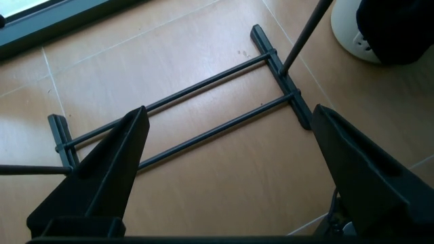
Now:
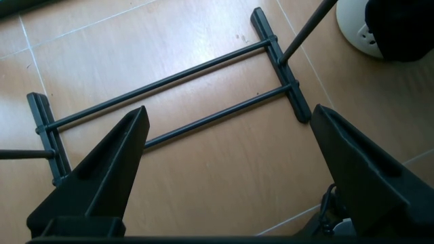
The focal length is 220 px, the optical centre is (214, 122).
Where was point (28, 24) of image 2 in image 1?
[49, 54]
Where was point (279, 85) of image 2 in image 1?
[282, 95]
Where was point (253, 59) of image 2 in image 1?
[255, 72]
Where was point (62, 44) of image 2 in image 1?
[79, 69]
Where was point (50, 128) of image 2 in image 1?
[68, 146]
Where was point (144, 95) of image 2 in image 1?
[153, 111]
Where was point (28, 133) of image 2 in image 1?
[48, 152]
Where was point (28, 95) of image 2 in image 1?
[48, 117]
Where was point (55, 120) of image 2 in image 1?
[73, 138]
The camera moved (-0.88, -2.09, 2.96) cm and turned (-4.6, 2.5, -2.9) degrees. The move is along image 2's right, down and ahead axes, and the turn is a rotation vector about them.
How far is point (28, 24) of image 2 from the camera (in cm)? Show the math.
In image 1: (49, 54)
Lens distortion: small
Without the rotation = (49, 54) rotated by (4.6, -2.5, 2.9) degrees = (32, 22)
Disparity in x = 32 - 28 = 4 px, too small to triangulate
Estimated depth ~ 72.8 cm
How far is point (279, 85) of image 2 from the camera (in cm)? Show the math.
In image 1: (282, 95)
Lens distortion: small
Without the rotation = (282, 95) rotated by (4.6, -2.5, 2.9) degrees = (274, 81)
Disparity in x = 274 - 279 = -5 px, too small to triangulate
Estimated depth ~ 68.6 cm
